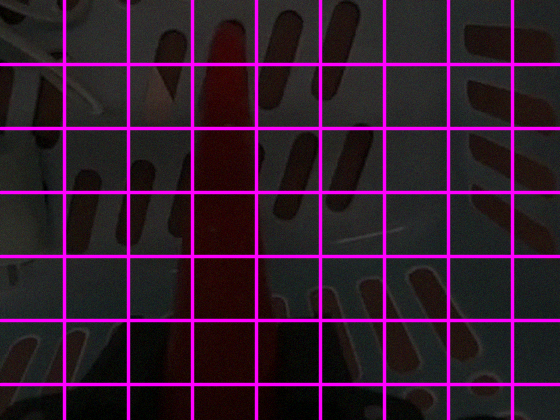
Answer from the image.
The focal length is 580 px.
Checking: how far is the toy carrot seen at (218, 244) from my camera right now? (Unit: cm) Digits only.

13.9

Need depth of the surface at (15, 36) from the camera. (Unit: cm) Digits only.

19.7

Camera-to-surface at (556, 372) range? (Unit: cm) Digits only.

16.3

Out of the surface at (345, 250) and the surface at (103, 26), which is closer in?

surface at (103, 26)

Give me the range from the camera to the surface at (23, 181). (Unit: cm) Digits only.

20.2

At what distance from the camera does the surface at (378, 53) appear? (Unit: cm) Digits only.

21.9

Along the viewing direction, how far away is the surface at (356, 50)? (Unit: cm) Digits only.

21.7

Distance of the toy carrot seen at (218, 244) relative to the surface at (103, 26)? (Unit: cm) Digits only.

11.4

